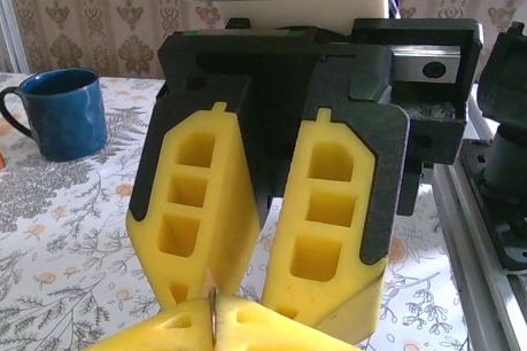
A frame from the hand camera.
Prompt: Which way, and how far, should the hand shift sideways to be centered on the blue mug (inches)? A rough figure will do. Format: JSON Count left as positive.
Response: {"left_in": 6}

